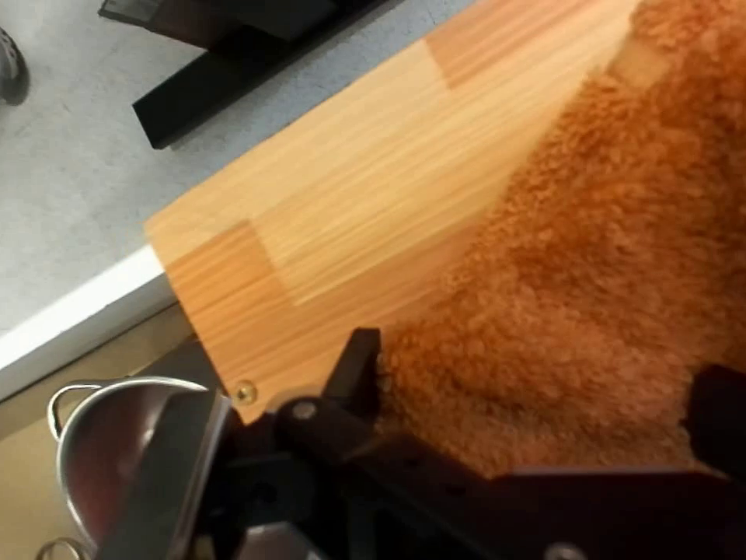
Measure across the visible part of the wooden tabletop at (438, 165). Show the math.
Physical span ≈ 14.6 cm
Edge pixels: (193, 328), (618, 46)
Span in the image = √((618 − 193)² + (328 − 46)²) = 510 px
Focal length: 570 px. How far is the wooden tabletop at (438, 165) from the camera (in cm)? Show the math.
Depth = focal length × physical span ÷ span in the image = 570 × 14.6 ÷ 510 = 16.3 cm
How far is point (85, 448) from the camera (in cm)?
26.0
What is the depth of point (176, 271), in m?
0.18
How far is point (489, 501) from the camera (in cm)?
7.8
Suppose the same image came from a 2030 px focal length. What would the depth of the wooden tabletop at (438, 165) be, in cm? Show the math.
Depth = focal length × physical span ÷ span in the image = 2030 × 14.6 ÷ 510 = 58.1 cm
